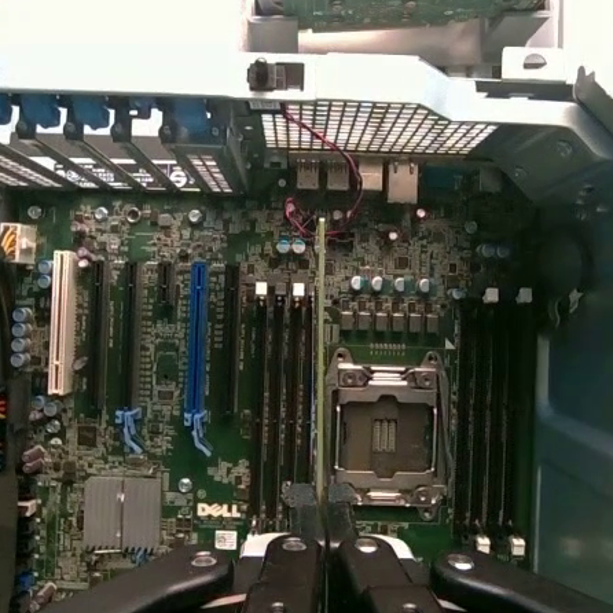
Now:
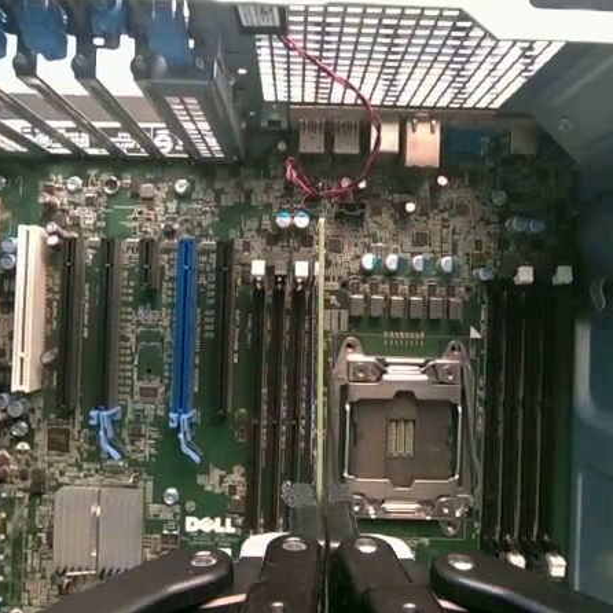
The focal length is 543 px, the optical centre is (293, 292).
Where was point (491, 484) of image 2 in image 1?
[462, 476]
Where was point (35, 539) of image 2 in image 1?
[66, 522]
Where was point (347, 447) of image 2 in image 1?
[337, 443]
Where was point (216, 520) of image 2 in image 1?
[224, 506]
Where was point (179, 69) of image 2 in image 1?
[198, 136]
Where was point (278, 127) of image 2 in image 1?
[278, 167]
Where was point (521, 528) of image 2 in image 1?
[488, 514]
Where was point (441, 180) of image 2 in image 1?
[420, 212]
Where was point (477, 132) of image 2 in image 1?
[451, 171]
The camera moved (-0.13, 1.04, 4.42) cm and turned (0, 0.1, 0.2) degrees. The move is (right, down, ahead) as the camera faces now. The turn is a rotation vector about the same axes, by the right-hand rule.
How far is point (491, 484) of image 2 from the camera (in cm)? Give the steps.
Same point in image 1: (462, 476)
Lens distortion: small
Without the rotation = (462, 476) rotated by (0, -0.1, -0.2) degrees = (462, 475)
Disparity in x = 462 - 491 = -29 px
Pixels from centre = 462 - 293 = 169 px
Depth = (focal length × move right - pixels from centre × move ahead) / disparity = (543 × (-0.13) - 169 × 4.42) / (-29) = (-70.59 - 746.98) / (-29) = -817.57 / (-29) = 28.2 cm
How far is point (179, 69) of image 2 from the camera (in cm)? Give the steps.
Same point in image 1: (198, 136)
Lens distortion: small
Without the rotation = (198, 136) rotated by (0, -0.1, -0.2) degrees = (196, 136)
Disparity in y = 136 - 69 = 67 px
Pixels from centre = 136 - 292 = -156 px
Depth = (focal length × move down - pixels from centre × move ahead) / disparity = (543 × 1.04 - (-156) × 4.42) / 67 = (564.72 - (-689.52)) / 67 = 1254.24 / 67 = 18.7 cm
